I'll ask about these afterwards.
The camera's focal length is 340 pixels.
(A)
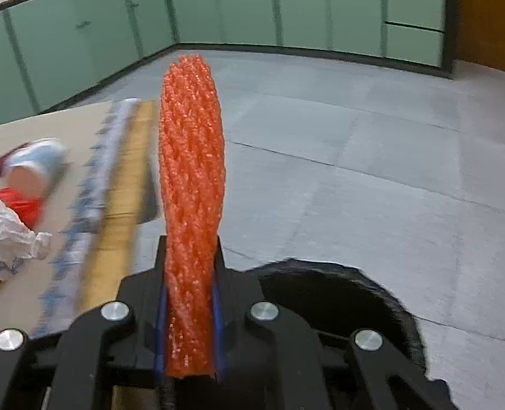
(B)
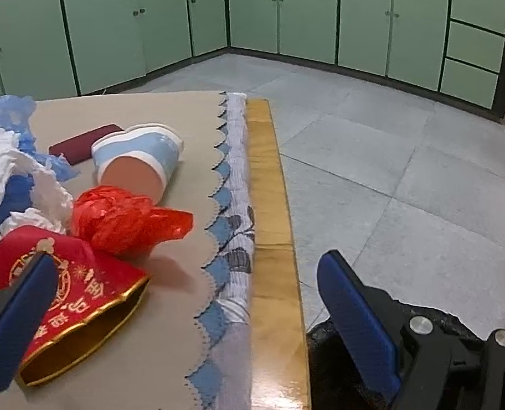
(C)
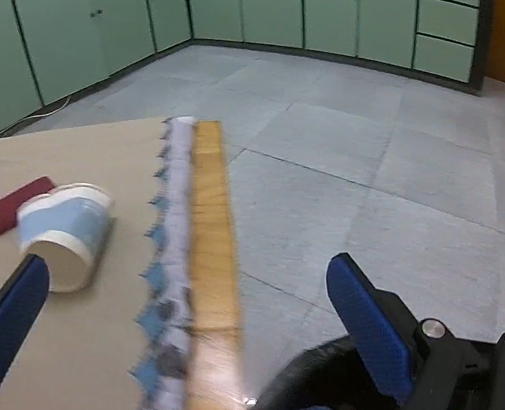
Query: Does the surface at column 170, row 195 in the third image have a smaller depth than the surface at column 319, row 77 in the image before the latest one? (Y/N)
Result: Y.
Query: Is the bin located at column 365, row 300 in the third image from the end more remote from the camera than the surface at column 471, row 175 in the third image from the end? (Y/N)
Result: N.
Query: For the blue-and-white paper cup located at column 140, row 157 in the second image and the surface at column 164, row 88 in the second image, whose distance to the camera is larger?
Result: surface at column 164, row 88 in the second image
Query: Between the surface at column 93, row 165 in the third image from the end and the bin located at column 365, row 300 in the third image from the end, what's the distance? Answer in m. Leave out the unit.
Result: 0.41
